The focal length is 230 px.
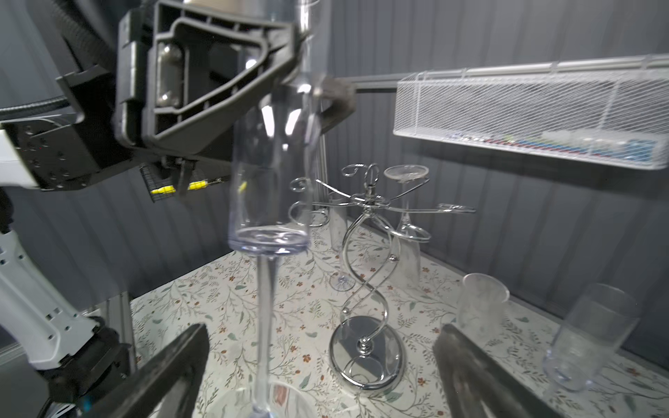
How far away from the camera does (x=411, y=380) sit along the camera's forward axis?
425 millimetres

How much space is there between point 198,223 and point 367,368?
2.058ft

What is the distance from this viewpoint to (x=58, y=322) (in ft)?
1.13

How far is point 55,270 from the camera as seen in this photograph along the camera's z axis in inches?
22.56

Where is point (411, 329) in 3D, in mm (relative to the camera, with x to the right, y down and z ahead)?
(195, 258, 511)

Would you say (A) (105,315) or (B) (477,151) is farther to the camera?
(A) (105,315)

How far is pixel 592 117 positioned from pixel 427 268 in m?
0.45

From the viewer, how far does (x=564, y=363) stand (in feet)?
0.97

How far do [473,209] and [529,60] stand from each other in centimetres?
30.8

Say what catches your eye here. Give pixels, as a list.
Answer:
- tall clear wine glass [270,180]
- wine glass rack [365,253]
- stem [263,307]

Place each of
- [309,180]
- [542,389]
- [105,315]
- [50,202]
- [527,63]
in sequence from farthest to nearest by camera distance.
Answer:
[105,315] → [50,202] → [527,63] → [542,389] → [309,180]

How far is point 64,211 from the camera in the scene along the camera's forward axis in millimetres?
555

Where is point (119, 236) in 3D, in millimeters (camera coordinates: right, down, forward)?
(-551, 83, 637)

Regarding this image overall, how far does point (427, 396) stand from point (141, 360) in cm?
57.5

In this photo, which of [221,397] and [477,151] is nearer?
[221,397]

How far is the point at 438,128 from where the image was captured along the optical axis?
18.59 inches

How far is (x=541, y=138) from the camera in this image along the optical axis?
0.39 meters

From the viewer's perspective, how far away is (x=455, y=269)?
652 millimetres
